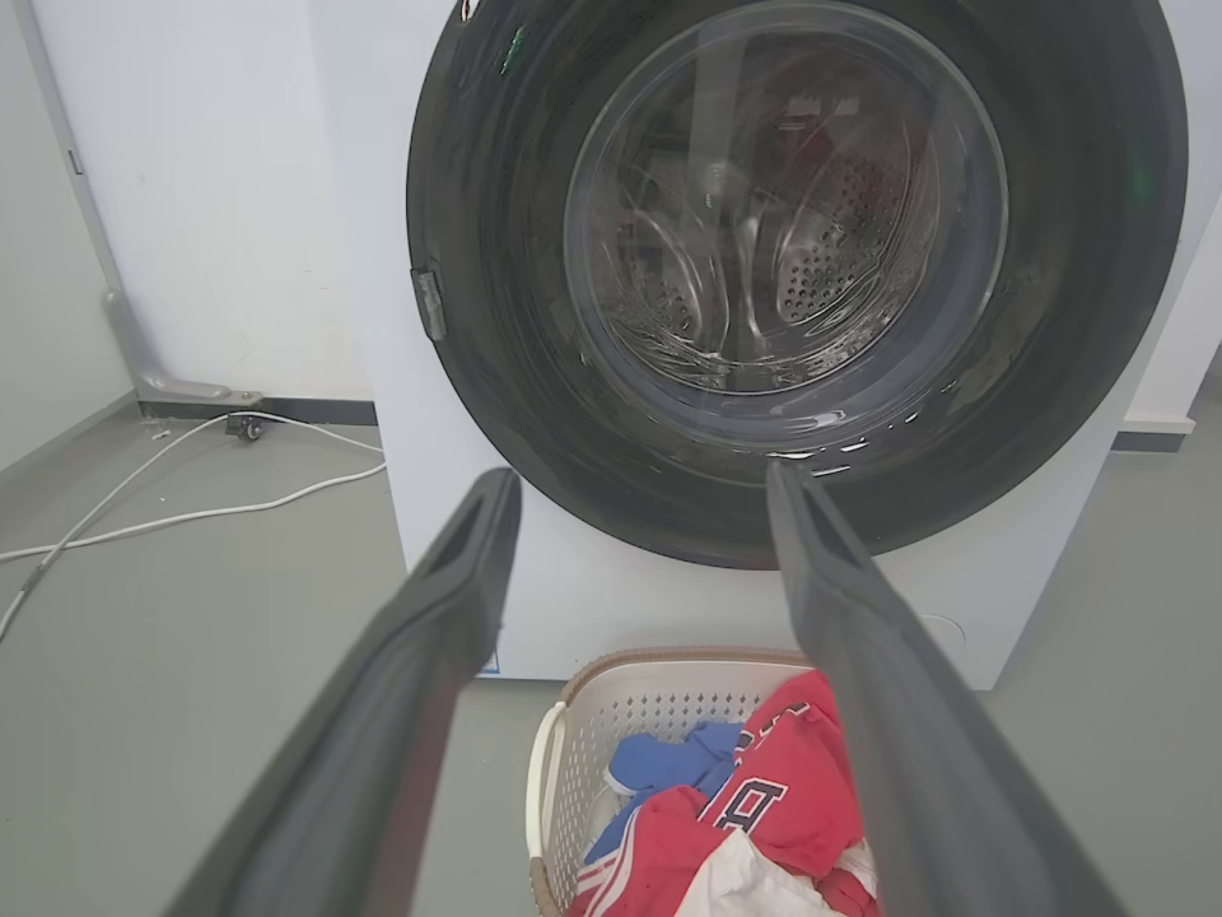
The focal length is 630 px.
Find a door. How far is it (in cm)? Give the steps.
Pixel: (1060, 320)
Opposite edges: (413, 284), (1162, 284)
Size in pixels = 1162 − 413 = 749 px
True size ≈ 49.5 cm
Distance from the camera = focal length × true size / size in pixels = 630 × 49.5 / 749 = 41.6 cm
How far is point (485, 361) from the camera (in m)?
0.45
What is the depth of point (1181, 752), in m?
0.65
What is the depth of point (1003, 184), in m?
0.40
